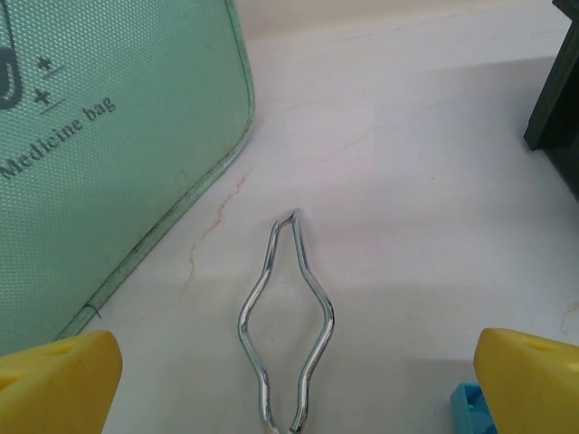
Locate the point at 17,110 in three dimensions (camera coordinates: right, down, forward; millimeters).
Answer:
(-103, -40, 133)

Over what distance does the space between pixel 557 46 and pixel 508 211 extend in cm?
19.6

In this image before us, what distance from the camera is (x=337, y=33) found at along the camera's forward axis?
372 mm

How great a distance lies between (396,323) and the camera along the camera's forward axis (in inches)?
6.51

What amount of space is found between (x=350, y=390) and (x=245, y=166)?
16.1 cm

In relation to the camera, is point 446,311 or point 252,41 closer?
point 446,311

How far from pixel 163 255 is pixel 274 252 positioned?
0.068m

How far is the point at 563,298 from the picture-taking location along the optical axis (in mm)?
160

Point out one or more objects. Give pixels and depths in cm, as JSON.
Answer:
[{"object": "blue lego", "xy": [470, 410], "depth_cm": 12.1}]

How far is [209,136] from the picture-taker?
0.750 ft

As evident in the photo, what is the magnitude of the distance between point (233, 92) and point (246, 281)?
0.126 meters

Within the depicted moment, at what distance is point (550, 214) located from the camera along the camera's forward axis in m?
0.188

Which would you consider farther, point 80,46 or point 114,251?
point 114,251

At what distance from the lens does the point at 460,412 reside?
0.123 metres

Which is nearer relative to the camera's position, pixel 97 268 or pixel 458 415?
pixel 458 415

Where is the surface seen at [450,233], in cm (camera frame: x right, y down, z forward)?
(8.6, 0.9, 19.1)

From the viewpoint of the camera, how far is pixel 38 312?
0.161 metres

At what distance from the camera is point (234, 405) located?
0.499 ft
